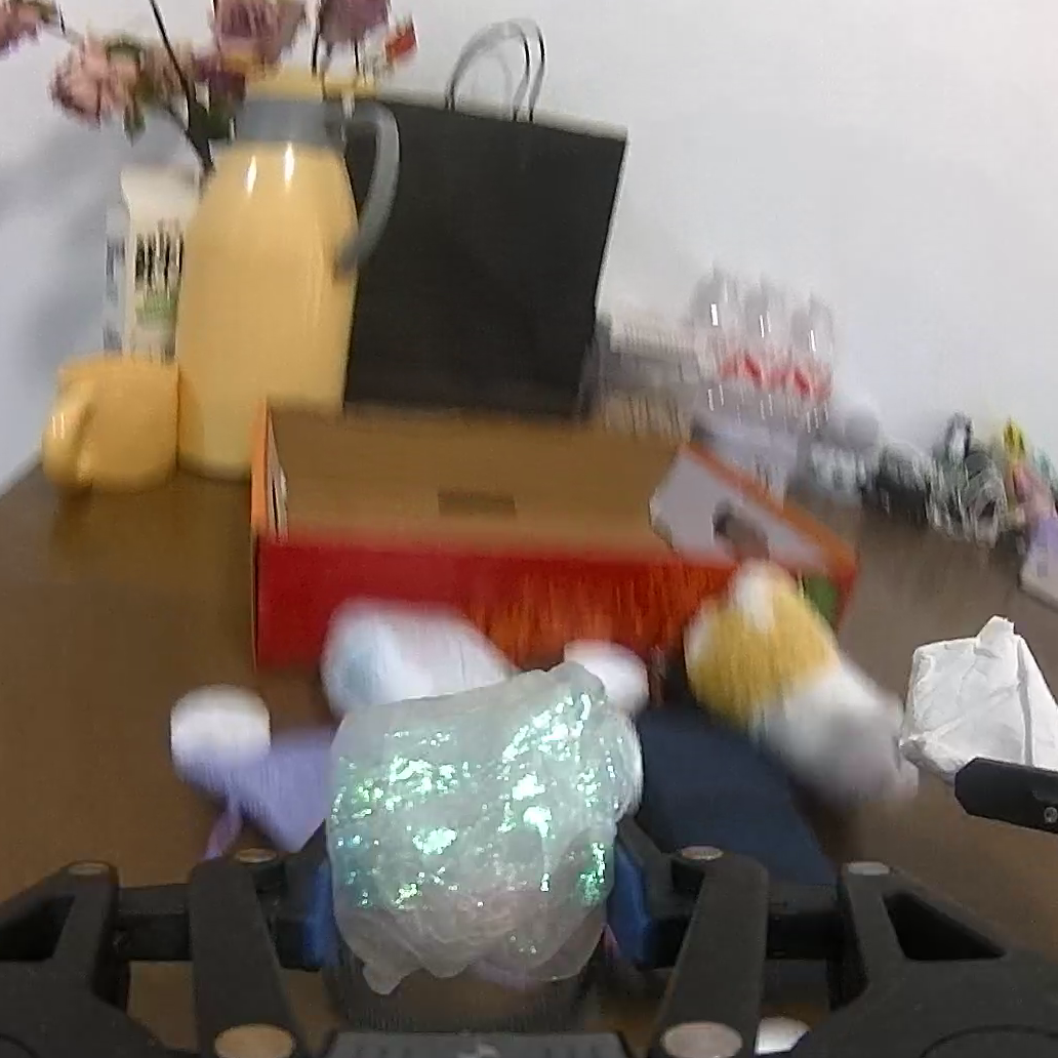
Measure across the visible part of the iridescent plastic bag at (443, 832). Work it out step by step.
True span ≈ 4.9 cm
Opposite edges: (329, 843), (621, 816)
Span in the image = √((621 − 329)² + (843 − 816)²) = 293 px
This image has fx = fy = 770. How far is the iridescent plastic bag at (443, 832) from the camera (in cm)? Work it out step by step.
Distance = focal length × true span ÷ span in the image = 770 × 4.9 ÷ 293 = 12.9 cm
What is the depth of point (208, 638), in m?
0.359
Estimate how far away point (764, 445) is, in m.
0.728
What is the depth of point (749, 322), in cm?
76.9
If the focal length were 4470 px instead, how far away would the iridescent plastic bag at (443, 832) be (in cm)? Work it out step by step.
Distance = focal length × true span ÷ span in the image = 4470 × 4.9 ÷ 293 = 74.8 cm
